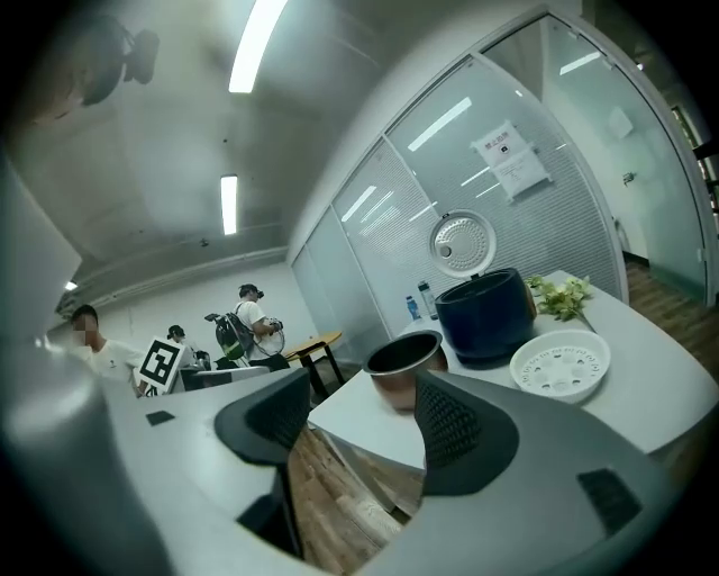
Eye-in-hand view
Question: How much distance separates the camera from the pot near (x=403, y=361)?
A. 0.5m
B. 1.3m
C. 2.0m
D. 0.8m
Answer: A

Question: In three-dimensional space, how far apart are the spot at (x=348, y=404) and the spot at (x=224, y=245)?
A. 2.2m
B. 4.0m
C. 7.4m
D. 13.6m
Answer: B

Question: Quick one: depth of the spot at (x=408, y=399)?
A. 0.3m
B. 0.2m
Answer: A

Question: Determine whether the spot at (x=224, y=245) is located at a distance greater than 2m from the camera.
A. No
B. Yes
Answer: B

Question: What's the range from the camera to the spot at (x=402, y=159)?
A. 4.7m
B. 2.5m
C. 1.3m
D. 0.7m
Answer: C

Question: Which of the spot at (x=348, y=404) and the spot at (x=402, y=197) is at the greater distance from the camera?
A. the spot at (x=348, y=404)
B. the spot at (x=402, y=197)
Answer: B

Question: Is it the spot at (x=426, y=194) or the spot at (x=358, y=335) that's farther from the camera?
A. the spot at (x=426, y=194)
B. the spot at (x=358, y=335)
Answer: B

